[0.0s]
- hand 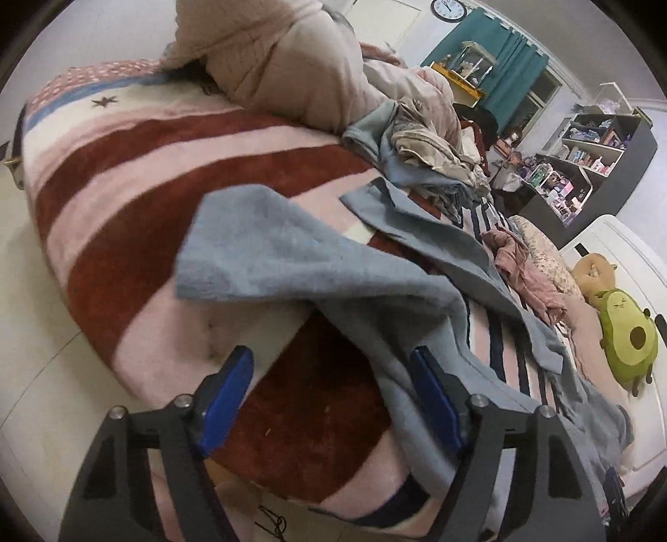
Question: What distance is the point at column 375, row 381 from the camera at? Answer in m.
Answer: I'd say 0.140 m.

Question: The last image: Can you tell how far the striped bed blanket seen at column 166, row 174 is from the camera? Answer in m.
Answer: Roughly 0.157 m.

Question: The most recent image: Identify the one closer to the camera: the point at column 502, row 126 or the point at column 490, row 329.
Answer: Should be the point at column 490, row 329.

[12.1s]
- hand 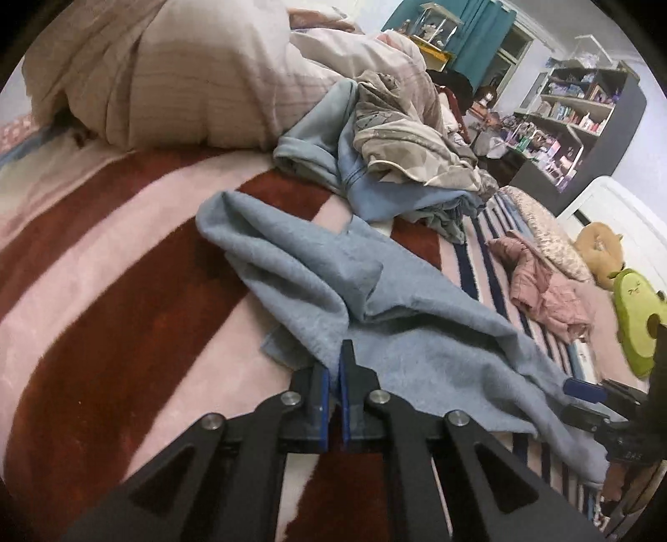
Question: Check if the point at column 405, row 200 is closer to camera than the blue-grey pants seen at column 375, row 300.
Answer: No

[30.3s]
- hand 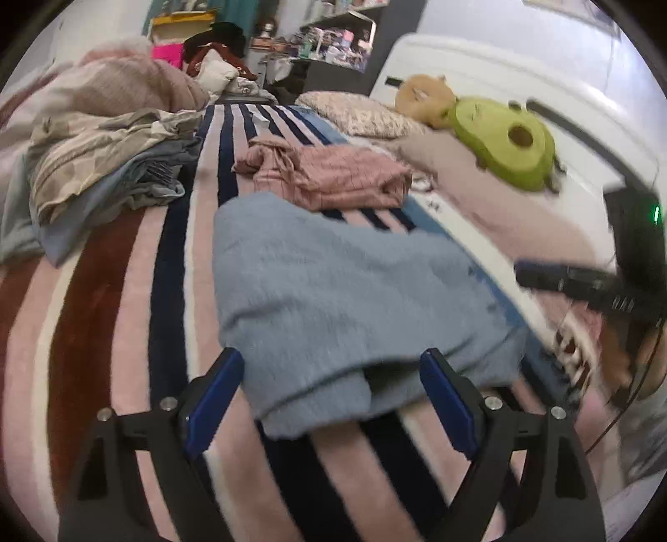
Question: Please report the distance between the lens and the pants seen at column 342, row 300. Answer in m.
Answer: Roughly 0.147 m from the viewpoint.

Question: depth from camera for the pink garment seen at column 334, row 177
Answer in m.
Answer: I'd estimate 0.352 m.

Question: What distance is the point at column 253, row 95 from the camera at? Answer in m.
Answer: About 1.334 m.

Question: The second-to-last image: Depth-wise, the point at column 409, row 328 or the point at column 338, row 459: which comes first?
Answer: The nearer one is the point at column 338, row 459.

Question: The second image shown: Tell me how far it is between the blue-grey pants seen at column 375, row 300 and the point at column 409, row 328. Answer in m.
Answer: Roughly 0.033 m in a straight line.

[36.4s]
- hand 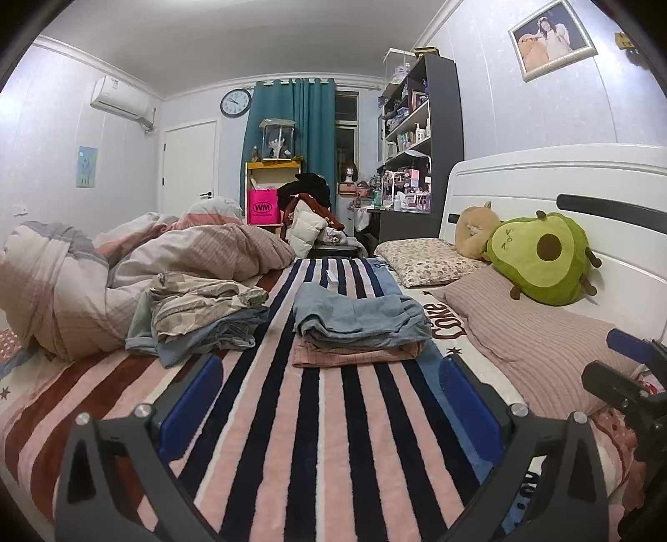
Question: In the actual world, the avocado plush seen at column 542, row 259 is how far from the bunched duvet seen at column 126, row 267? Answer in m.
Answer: Somewhere around 1.115 m.

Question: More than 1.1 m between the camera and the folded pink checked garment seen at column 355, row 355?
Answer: No

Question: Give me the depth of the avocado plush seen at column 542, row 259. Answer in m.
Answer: It's about 0.533 m away.

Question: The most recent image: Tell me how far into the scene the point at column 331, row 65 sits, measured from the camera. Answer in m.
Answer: The depth is 2.163 m.

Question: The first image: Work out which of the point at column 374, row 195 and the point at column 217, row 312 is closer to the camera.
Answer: The nearer one is the point at column 217, row 312.

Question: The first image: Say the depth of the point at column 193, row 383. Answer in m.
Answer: I'd say 0.100 m.

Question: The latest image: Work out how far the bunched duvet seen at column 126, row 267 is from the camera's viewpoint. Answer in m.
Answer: 0.498 m.

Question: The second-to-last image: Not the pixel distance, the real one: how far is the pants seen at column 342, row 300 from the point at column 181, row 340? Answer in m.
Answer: Estimated: 0.121 m.

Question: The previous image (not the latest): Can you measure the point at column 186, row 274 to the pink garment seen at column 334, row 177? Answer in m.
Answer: About 0.246 m.

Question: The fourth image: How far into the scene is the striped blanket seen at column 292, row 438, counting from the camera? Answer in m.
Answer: The camera is 0.283 m from the striped blanket seen at column 292, row 438.

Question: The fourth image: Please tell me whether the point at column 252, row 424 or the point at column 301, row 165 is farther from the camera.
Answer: the point at column 301, row 165

